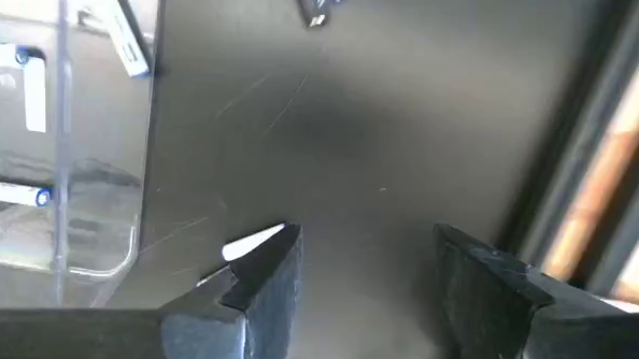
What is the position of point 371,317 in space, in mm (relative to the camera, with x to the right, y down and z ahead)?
(37, 96, 242)

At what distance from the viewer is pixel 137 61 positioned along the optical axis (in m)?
0.190

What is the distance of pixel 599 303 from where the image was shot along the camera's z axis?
0.195ft

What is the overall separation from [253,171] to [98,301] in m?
0.139

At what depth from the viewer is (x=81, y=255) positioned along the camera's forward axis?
22.6cm

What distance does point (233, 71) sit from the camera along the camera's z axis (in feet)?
0.637

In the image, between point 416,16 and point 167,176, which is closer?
point 416,16

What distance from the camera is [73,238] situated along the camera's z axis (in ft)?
0.729

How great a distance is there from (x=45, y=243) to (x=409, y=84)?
0.241 metres

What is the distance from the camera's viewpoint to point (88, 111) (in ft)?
0.654

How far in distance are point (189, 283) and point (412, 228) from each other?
150 millimetres

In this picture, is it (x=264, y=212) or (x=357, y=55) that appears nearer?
(x=357, y=55)

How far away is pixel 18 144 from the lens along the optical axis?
0.669ft

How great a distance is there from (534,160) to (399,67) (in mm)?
103

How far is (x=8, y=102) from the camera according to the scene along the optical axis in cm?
19.7

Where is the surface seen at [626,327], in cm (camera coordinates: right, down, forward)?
(4.0, 1.9, 4.3)

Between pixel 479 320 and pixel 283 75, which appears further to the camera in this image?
pixel 283 75
